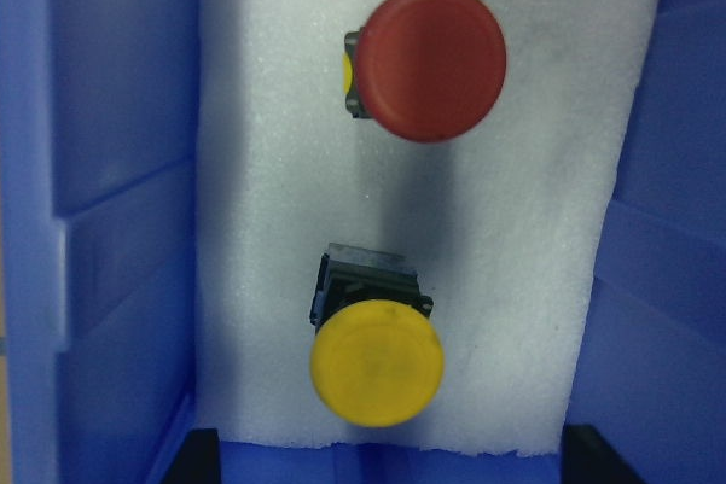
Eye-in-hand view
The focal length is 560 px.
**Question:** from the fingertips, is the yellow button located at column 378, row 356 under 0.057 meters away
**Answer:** yes

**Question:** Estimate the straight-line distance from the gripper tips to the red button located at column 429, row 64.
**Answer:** roughly 10.4 centimeters

